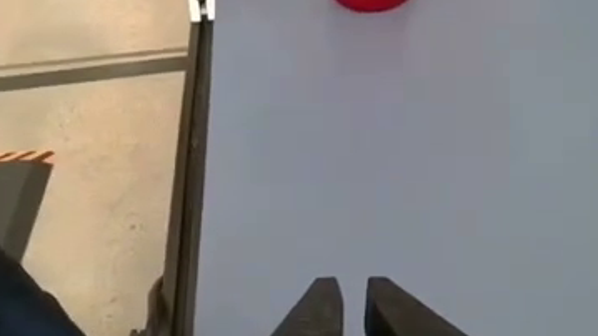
Input: What distance separates the spot at (85,77) from the camera? I need it in inches.
Output: 65.6in.
Input: Which is further into the scene, the spot at (24,10) or the spot at (362,168)?
Output: The spot at (24,10).
Input: Say the depth of the spot at (432,305). I need it in inches.
Output: 9.5in.
Input: Kindly provide the distance between the spot at (432,305) and the spot at (85,77). I need it in inches.
Output: 64.1in.
